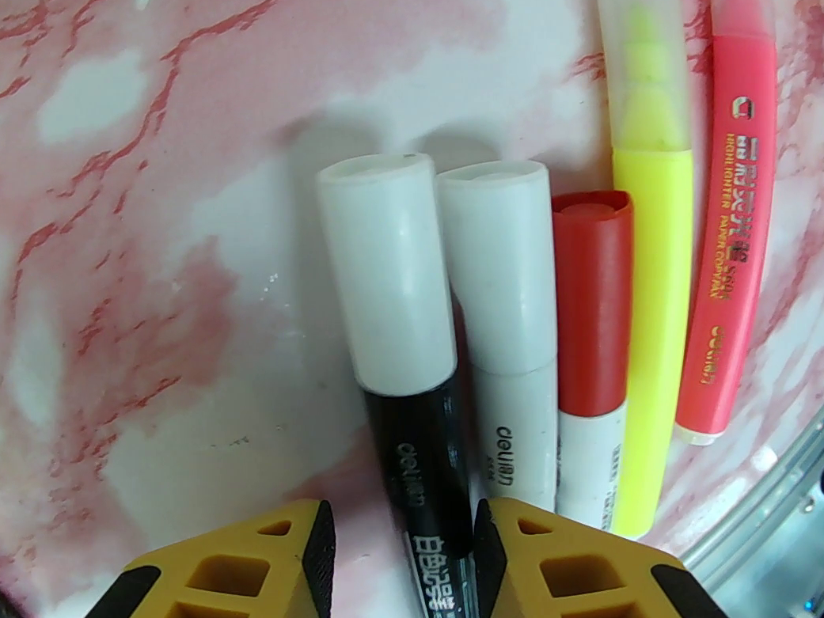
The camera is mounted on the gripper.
Input: Pushing it away from the image centre, which direction does the red-capped pen at (x=592, y=304) go: right or left?
Output: Right.
Input: Drawing a vertical line through the white cap at (x=389, y=267), how many of the pink highlighter at (x=735, y=164) and the white cap at (x=389, y=267) lie strictly to its left in the picture: none or one?
Output: None.
Input: Scanning the image left to right, which of the white cap at (x=389, y=267) or the red-capped pen at (x=592, y=304) would the arm reach last?
Output: The red-capped pen.
Input: A box must be placed so both the white pen at (x=502, y=290) and the pink highlighter at (x=735, y=164) are to its left in the image. Which one should it sit just beside, the white pen at (x=502, y=290) or the pink highlighter at (x=735, y=164)?
Output: The pink highlighter.
Input: Would moving the gripper leftward in the image take it from the yellow highlighter at (x=645, y=180) toward the white pen at (x=502, y=290)?
Output: Yes.
Input: Which direction of camera yaw, right or left, would take the yellow highlighter at (x=645, y=180) farther from the middle of the image?
Output: Left.
